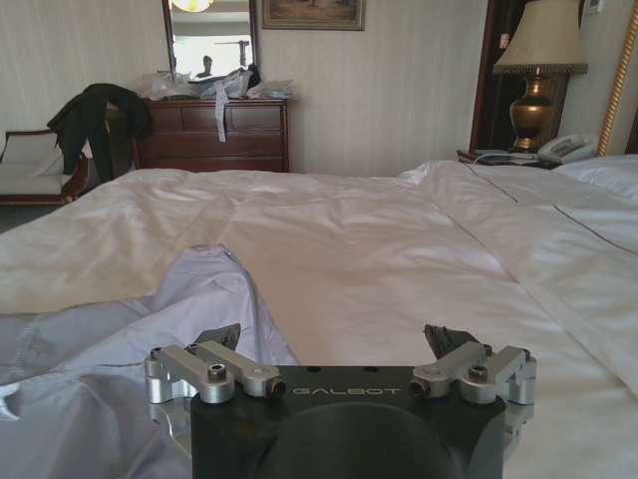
[request] How far away from the viewer does the spot at pixel [239, 241] sit? Use centimetres.
[reply] Estimated at 80.7 centimetres.
[request] What distance separates the spot at pixel [556, 403] from the camera? Use centimetres.
[reply] Its depth is about 37.8 centimetres.
[request] The spot at pixel [226, 138] to the spot at pixel [556, 403], how far? Use centimetres.
[reply] approx 282.2 centimetres
[request] The spot at pixel [226, 138] — depth? Use centimetres.
[reply] Around 289.2 centimetres.
